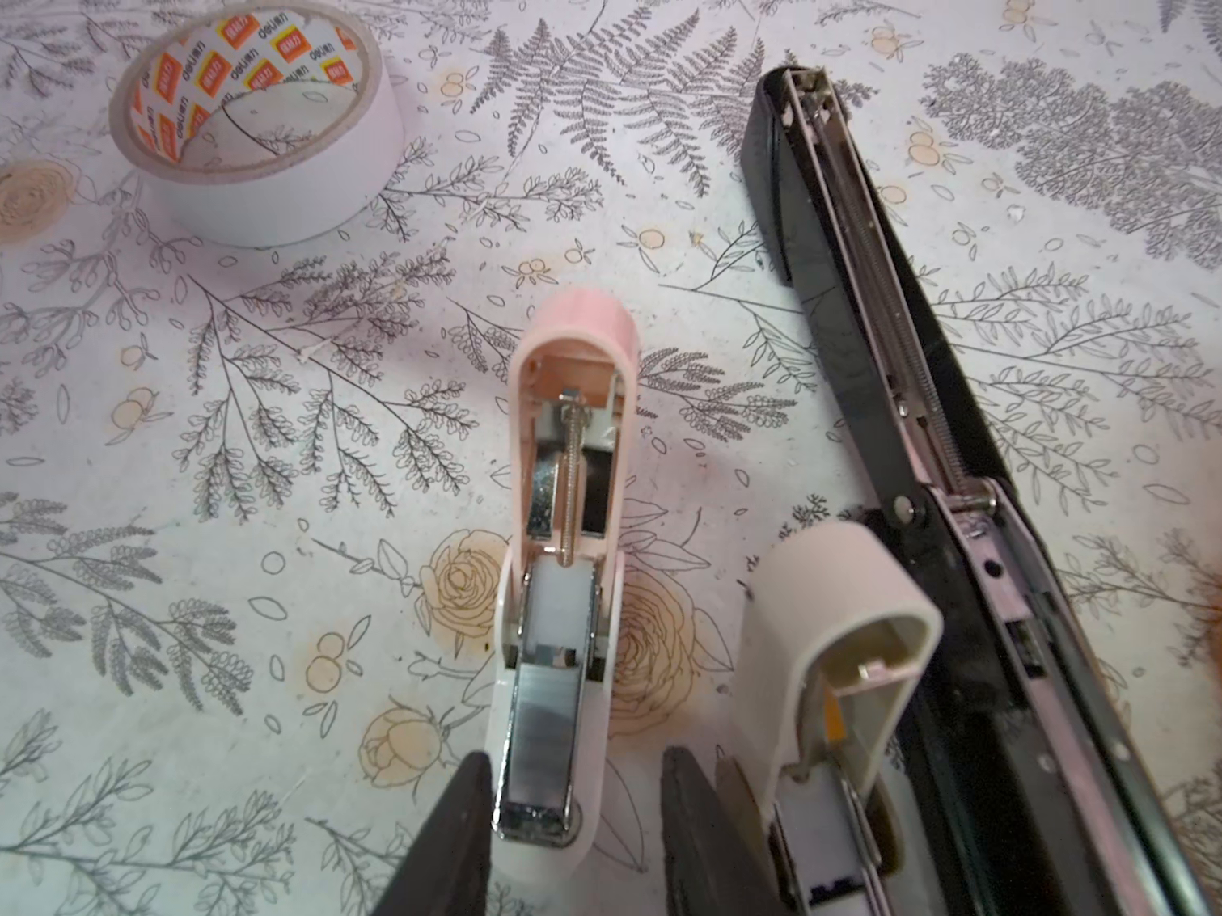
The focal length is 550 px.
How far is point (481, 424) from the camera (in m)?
0.162
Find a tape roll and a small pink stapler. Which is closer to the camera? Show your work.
Tape roll: at (255, 119), depth ≈ 21.4 cm
Small pink stapler: at (568, 507), depth ≈ 11.0 cm
Depths: 11.0 < 21.4
Closer: small pink stapler
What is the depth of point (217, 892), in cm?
12.0
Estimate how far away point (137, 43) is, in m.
0.234
